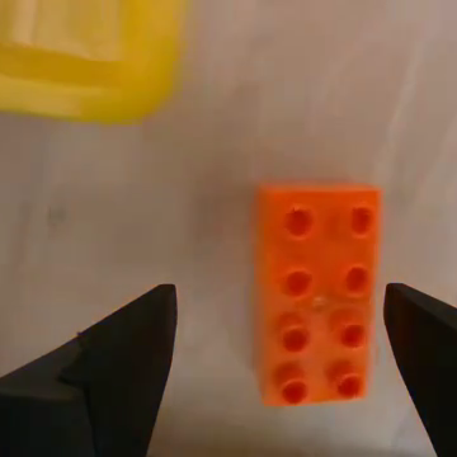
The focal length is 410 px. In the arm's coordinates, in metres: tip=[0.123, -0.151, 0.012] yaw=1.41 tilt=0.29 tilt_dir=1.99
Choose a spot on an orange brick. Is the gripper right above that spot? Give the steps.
Orange brick: at (319, 220)
Where the gripper would land: (268, 296)
Error right in the picture ≈ 0.013 m
Error up in the picture ≈ 0.021 m
Picture right, in the arm's axes = (cos(yaw), sin(yaw)) = (cos(1.41), sin(1.41)) = (0.160, 0.987)
Picture up, in the arm's axes = (-sin(yaw), cos(yaw)) = (-0.987, 0.160)
Move = error right × picture right + error up × picture up = 0.013 × (0.160, 0.987) + 0.021 × (-0.987, 0.160) = (-0.019, 0.016) m
Goal = tip + move = (0.123, -0.151) + (-0.019, 0.016) = (0.104, -0.135) m
Distance to move = √((-0.019)² + 0.016²) = 0.025 m
Lined up (within 0.02 m)? 0.025 ≥ 0.02, so no
